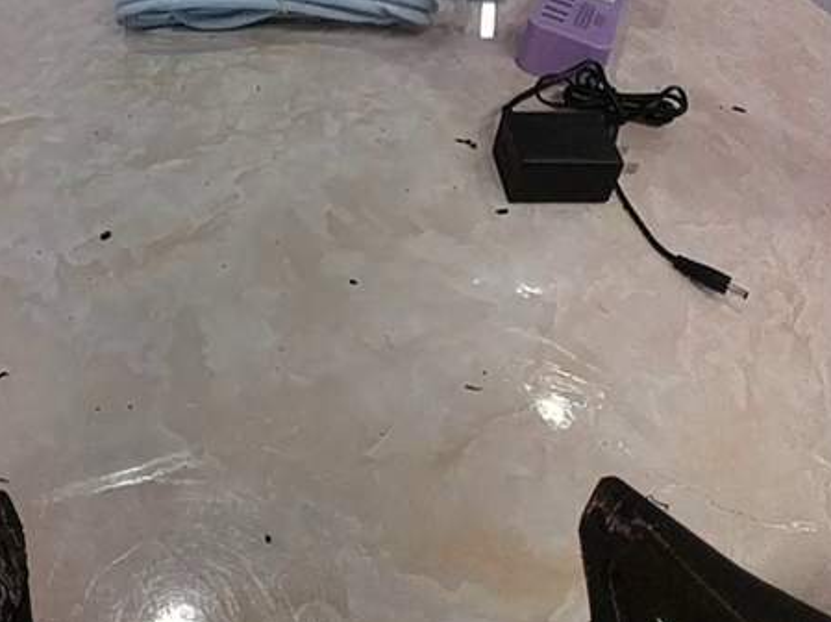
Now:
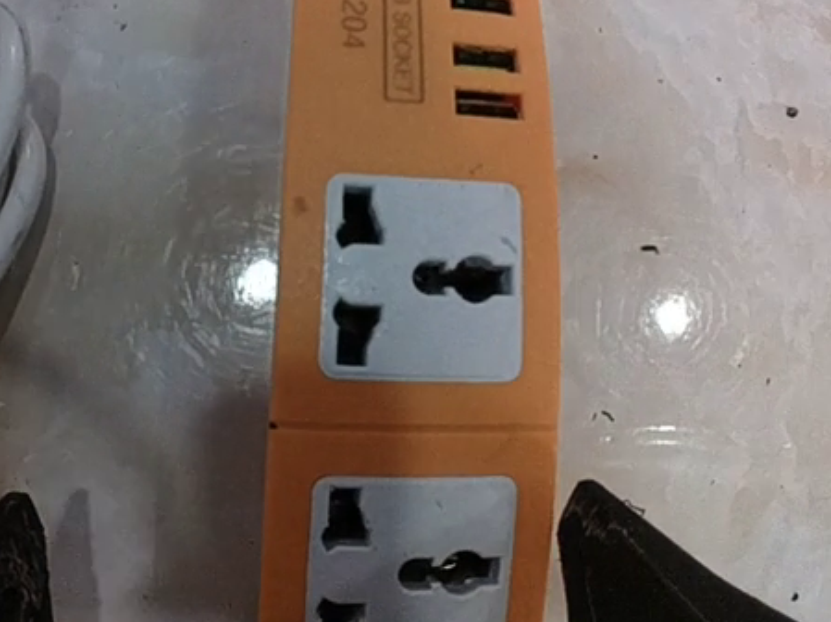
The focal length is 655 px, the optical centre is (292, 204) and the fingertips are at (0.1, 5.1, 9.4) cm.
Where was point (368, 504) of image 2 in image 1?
out of view
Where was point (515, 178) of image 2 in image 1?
out of view
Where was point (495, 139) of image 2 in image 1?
out of view
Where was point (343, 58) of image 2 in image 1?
out of view
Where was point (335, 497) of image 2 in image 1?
out of view
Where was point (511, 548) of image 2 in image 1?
out of view
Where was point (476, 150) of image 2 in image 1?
out of view
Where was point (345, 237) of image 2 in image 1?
out of view
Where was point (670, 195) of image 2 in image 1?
[11, 338]
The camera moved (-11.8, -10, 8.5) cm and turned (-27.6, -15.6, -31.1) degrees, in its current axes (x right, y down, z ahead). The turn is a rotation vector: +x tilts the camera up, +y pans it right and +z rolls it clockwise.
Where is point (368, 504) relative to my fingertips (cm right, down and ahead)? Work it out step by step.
Same point in image 1: out of view, so can't triangulate
Depth ~ 9.6 cm
Right of the camera ~ 1.2 cm
Down from the camera ~ 4.8 cm
From the fingertips = (right, down, depth) - fingertips = (1.2, 4.8, 9.6) - (0.1, 5.1, 9.4) = (1.1, -0.3, 0.2) cm
Between the fingers? yes
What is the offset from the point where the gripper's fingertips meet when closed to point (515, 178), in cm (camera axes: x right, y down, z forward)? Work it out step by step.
Same point in image 1: out of view, so can't triangulate
Depth ~ 11.0 cm
Right of the camera ~ 3.9 cm
Down from the camera ~ -0.4 cm
From the fingertips = (right, down, depth) - fingertips = (3.9, -0.4, 11.0) - (0.1, 5.1, 9.4) = (3.8, -5.5, 1.6) cm
Between the fingers? no
